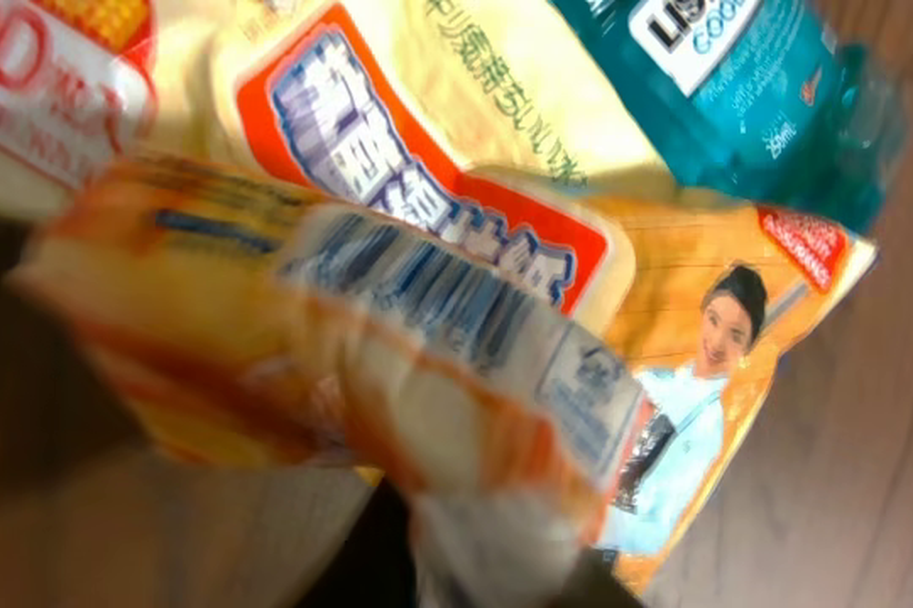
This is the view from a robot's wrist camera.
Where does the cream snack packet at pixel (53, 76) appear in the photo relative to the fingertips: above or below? Above
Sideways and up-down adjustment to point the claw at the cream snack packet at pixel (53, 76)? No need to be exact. Left 3 inches, up 3 inches
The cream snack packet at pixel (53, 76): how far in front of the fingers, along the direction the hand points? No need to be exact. 2 inches
